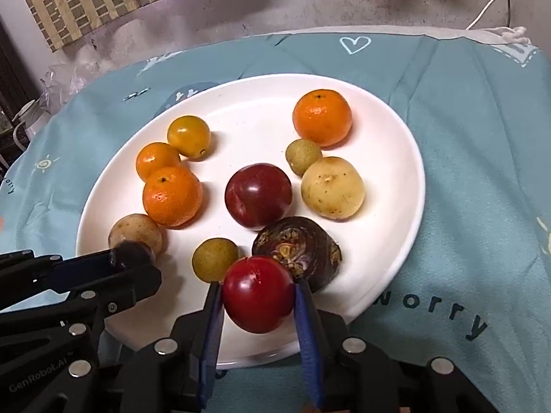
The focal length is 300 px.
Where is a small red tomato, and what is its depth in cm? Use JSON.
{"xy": [258, 288], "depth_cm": 10.9}
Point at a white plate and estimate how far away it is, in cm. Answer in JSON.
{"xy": [247, 114], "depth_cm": 27.1}
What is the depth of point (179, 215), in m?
0.201
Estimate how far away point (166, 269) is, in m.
0.196
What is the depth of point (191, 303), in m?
0.175
